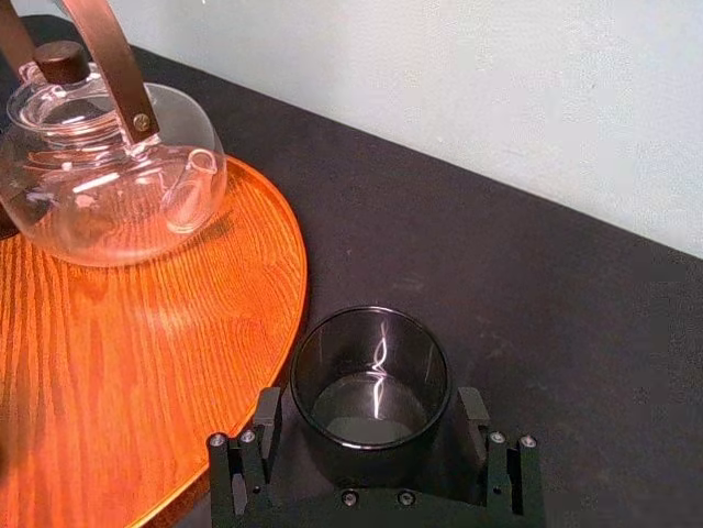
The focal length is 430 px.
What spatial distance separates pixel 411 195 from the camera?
0.34 metres

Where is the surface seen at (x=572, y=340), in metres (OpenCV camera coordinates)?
(0.128, 0.041, 0.251)

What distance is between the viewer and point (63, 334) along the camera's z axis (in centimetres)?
25.9

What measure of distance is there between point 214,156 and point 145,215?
0.191 ft

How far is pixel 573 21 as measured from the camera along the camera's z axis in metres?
0.26

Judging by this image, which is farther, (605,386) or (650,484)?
(605,386)

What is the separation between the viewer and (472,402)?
0.544ft

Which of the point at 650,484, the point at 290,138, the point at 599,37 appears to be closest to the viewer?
the point at 650,484

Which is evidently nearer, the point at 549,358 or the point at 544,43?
the point at 549,358

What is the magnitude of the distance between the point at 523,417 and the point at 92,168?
0.27 metres

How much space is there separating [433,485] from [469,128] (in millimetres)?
264

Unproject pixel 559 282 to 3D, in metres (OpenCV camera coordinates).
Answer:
(0.134, 0.007, 0.280)

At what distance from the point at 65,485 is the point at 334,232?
21.1cm

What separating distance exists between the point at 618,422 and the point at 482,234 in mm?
146

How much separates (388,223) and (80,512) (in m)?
0.24

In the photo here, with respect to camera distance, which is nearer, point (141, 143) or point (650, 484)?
point (650, 484)

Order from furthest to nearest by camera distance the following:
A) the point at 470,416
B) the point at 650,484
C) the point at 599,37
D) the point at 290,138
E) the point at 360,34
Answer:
the point at 290,138
the point at 360,34
the point at 599,37
the point at 650,484
the point at 470,416

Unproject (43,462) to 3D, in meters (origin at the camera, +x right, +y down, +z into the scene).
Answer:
(-0.151, 0.093, 0.208)

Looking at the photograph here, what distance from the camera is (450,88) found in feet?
1.09

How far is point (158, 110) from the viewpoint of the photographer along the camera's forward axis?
0.26 m

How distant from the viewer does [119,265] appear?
0.28 m

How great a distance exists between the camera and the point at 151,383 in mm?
236

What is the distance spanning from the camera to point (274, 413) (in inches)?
6.40
